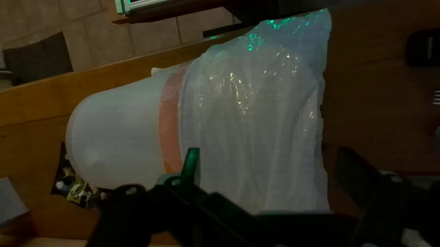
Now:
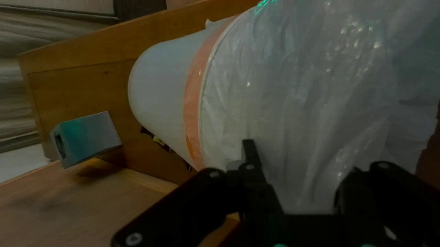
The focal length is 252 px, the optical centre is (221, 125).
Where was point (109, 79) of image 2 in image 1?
[7, 143]
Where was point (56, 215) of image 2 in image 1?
out of view
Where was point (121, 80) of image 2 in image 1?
[23, 142]
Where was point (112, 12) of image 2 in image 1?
[3, 65]
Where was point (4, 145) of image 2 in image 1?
out of view
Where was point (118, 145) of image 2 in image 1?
[23, 213]
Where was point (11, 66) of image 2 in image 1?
out of view
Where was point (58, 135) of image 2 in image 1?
out of view
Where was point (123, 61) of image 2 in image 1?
[24, 123]
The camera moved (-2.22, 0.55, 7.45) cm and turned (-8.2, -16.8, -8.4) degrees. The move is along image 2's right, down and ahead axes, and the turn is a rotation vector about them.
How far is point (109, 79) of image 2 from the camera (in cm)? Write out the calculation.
Match in image 1: (7, 143)
Lens distortion: small
With the camera's turn undone = (7, 143) rotated by (8.2, 16.8, 8.4) degrees = (112, 85)
Parallax in y = 85 - 79 = 6 px, too small to triangulate
Depth by eye ≈ 68.8 cm
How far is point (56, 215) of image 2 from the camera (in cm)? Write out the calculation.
Match in image 1: out of view, so can't triangulate
Depth by eye ≈ 57.1 cm
